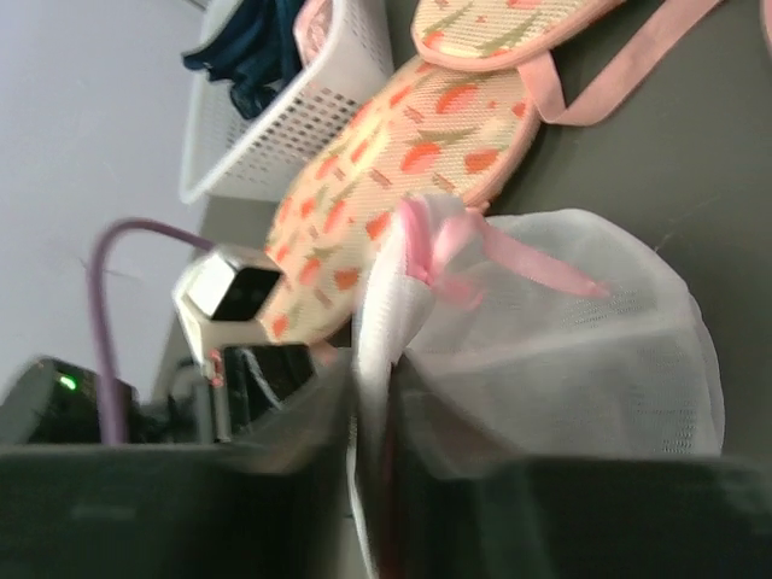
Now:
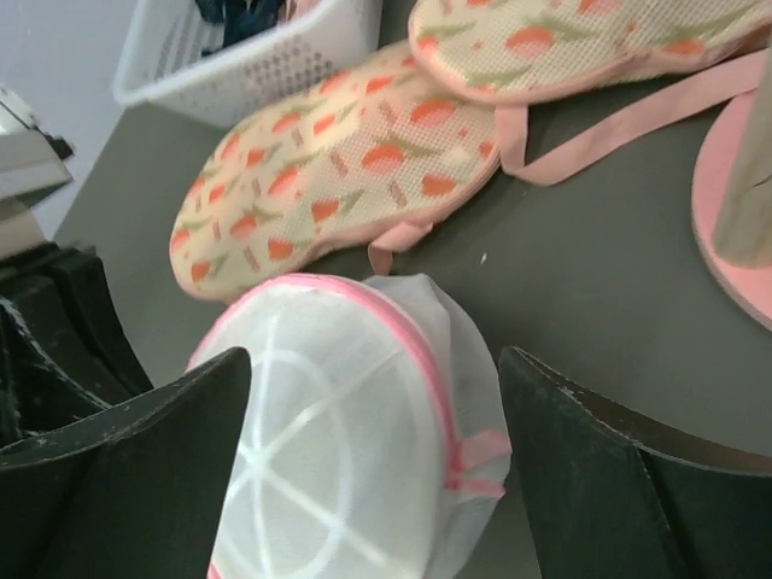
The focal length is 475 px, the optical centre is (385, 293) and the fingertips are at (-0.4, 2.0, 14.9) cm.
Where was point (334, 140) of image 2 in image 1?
[371, 160]
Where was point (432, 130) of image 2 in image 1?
[460, 115]
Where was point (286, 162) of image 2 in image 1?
[334, 198]
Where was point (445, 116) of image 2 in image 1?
[469, 97]
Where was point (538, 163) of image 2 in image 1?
[580, 101]
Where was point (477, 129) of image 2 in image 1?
[504, 96]
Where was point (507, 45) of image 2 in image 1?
[508, 7]
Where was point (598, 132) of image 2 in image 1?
[636, 46]
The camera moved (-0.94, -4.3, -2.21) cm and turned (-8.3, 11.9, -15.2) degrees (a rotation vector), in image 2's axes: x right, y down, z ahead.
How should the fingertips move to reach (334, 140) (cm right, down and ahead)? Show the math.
Same point in image 1: (371, 160)
Lens distortion: small
With the camera's turn undone = (371, 160) rotated by (8.3, -11.9, 15.2) degrees = (316, 66)
Parallax in y = 66 - 140 = -74 px
Pixels from centre = 66 - 293 = -227 px
Depth = (focal length * move down - pixels from centre * move ahead) / parallax = (475 * (-4.3) - (-227) * (-2.21)) / (-74) = (-2042.5 - 501.67) / (-74) = -2544.17 / (-74) = 34.4 cm
Right of the camera = (x - centre x) * depth / focal length = (334 - 385) * 34.4 / 475 = -3.7 cm
Down from the camera = (y - centre y) * depth / focal length = (140 - 293) * 34.4 / 475 = -11.1 cm
Offset = (right, down, depth) - fingertips = (-3.7, -11.1, 34.4) - (-0.4, 2.0, 14.9) = (-3.3, -13.1, 19.5) cm
Between the fingers? no
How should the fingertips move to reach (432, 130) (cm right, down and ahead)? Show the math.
Same point in image 1: (460, 115)
Lens distortion: small
With the camera's turn undone = (460, 115) rotated by (8.3, -11.9, 15.2) degrees = (418, 52)
Parallax in y = 52 - 130 = -78 px
Pixels from centre = 52 - 293 = -241 px
Depth = (focal length * move down - pixels from centre * move ahead) / parallax = (475 * (-4.3) - (-241) * (-2.21)) / (-78) = (-2042.5 - 532.61) / (-78) = -2575.11 / (-78) = 33.0 cm
Right of the camera = (x - centre x) * depth / focal length = (432 - 385) * 33.0 / 475 = 3.3 cm
Down from the camera = (y - centre y) * depth / focal length = (130 - 293) * 33.0 / 475 = -11.3 cm
Offset = (right, down, depth) - fingertips = (3.3, -11.3, 33.0) - (-0.4, 2.0, 14.9) = (3.7, -13.3, 18.1) cm
Between the fingers? no
